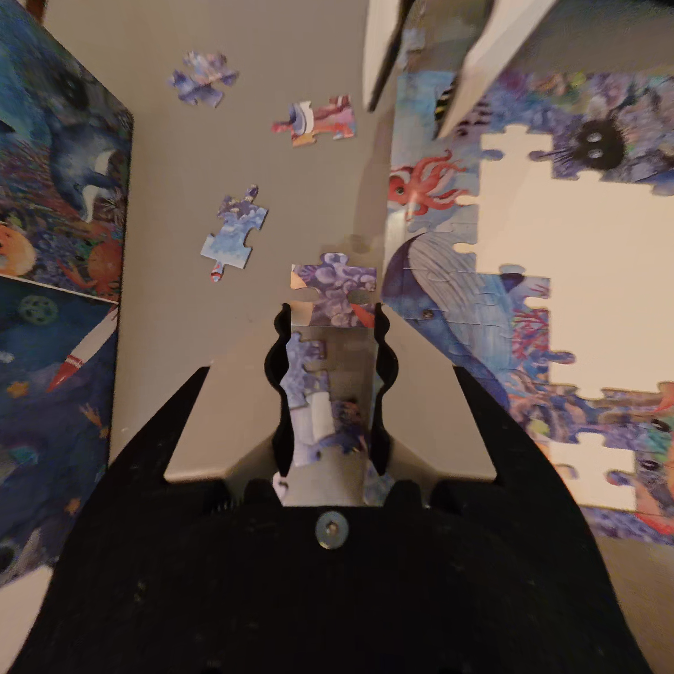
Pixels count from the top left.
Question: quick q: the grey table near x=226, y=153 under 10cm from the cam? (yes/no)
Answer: No.

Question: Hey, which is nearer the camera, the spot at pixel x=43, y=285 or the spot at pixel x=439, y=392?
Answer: spot at pixel x=439, y=392

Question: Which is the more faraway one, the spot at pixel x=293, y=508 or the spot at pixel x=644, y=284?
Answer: spot at pixel x=644, y=284

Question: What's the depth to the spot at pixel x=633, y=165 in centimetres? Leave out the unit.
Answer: 18.8

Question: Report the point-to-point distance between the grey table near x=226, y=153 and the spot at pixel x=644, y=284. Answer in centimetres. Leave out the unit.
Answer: 29.7

